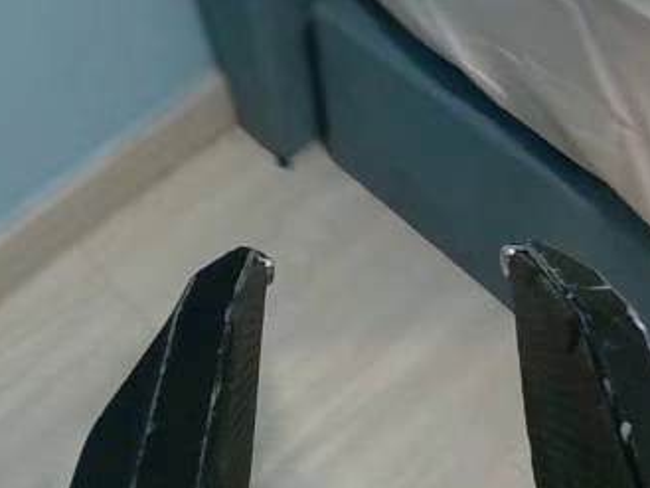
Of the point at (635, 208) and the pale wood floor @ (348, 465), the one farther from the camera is the pale wood floor @ (348, 465).
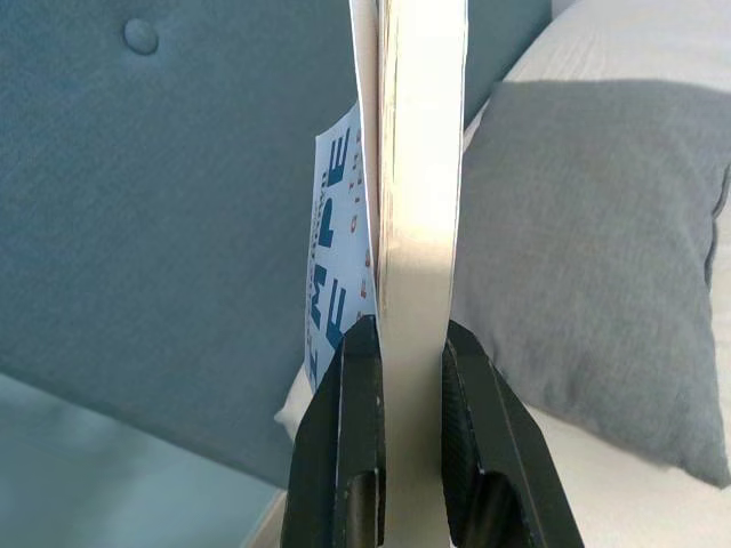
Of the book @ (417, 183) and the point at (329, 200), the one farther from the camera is the point at (329, 200).
